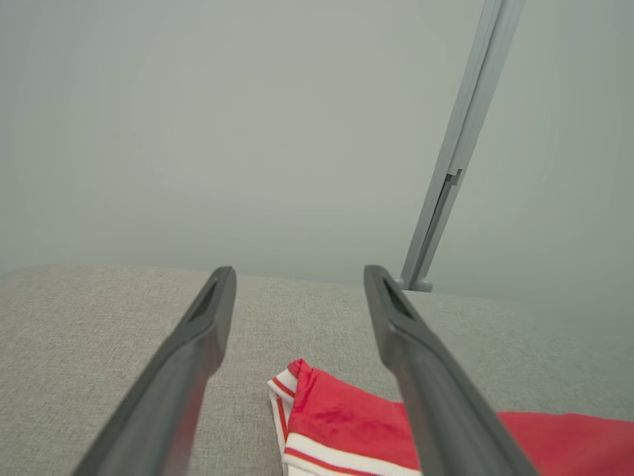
So how far is the point at 59,143 from the point at 469,139 (centimetres)?
Answer: 81.7 centimetres
So how far is the point at 331,252 from the point at 232,205 (centimetres)?
Answer: 24.1 centimetres
So how far is the point at 333,39 from the point at 107,216 (centimetres)?
Answer: 57.0 centimetres
Is the point at 331,252 less than 37 centimetres out from the lens?
Answer: no
